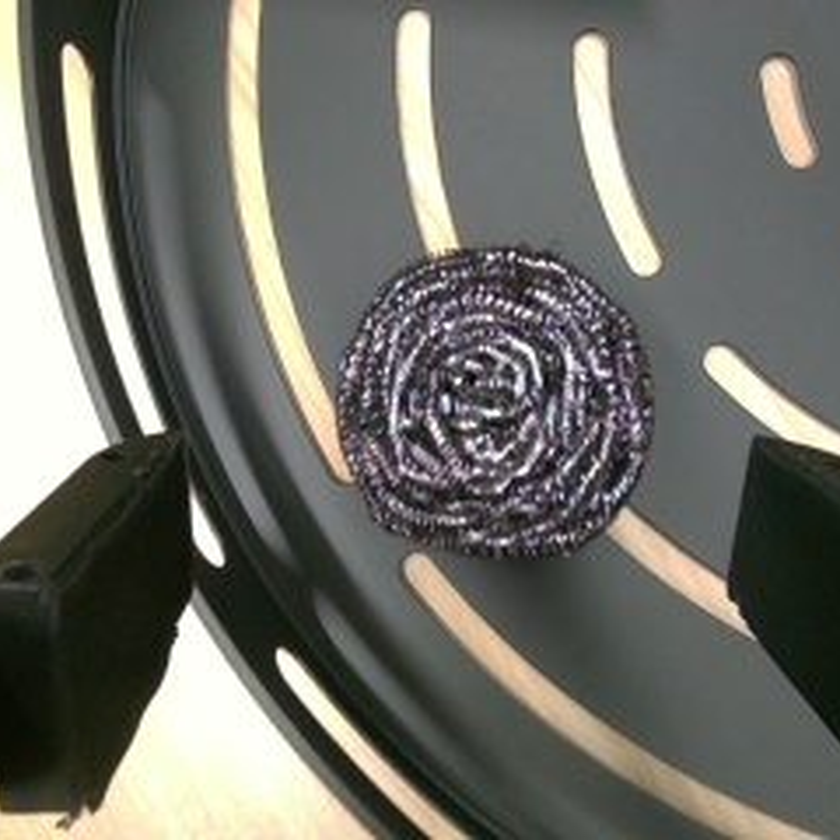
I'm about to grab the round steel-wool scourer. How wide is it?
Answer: Approximately 5.6 centimetres.
